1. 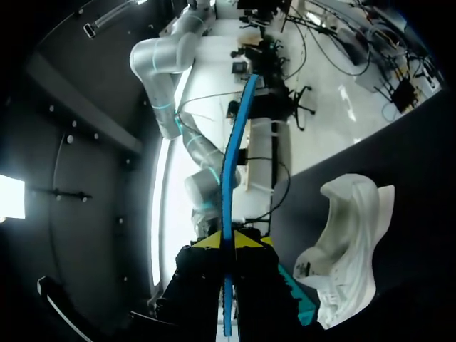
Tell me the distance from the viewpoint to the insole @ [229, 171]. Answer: 0.10 m
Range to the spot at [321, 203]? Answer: 0.34 m
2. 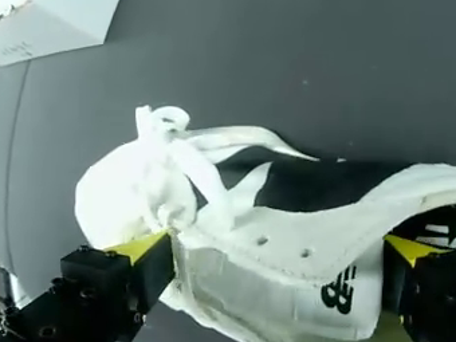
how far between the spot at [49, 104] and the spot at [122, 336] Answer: 0.32 m
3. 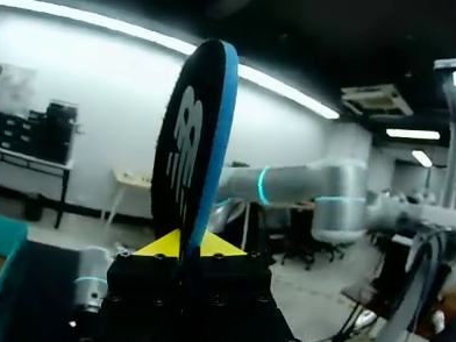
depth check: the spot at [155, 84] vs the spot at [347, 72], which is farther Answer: the spot at [347, 72]
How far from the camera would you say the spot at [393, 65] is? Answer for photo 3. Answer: 2.99 m
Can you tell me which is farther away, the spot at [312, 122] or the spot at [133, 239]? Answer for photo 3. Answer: the spot at [312, 122]
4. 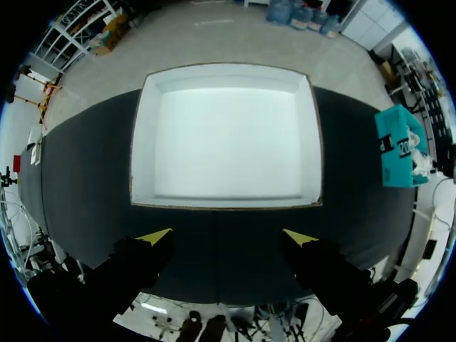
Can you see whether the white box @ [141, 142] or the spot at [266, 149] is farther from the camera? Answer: the spot at [266, 149]
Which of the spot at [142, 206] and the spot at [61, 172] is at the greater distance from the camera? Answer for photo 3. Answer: the spot at [142, 206]
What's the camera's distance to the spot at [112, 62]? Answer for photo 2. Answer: 0.25 m
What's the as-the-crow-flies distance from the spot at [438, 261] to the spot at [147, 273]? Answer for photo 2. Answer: 0.10 m
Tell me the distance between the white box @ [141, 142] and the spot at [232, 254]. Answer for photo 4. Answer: 0.34 m
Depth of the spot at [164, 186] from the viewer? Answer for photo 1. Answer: 3.17 m
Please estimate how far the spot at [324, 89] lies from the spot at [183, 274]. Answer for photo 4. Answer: 0.71 m
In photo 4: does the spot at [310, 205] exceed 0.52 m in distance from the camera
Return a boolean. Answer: false
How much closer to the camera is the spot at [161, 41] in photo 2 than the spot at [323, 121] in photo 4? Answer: 0.12 m
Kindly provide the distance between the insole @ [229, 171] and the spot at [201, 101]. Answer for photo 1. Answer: 3.98 m
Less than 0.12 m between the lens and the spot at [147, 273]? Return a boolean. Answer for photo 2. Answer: true
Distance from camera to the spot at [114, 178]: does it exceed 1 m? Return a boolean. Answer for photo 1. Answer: true
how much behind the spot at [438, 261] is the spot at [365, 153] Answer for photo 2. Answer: 0.09 m
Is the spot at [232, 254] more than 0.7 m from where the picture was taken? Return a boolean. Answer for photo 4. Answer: false
